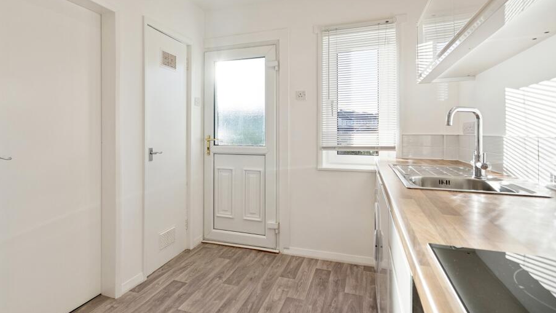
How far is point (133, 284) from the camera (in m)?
2.07
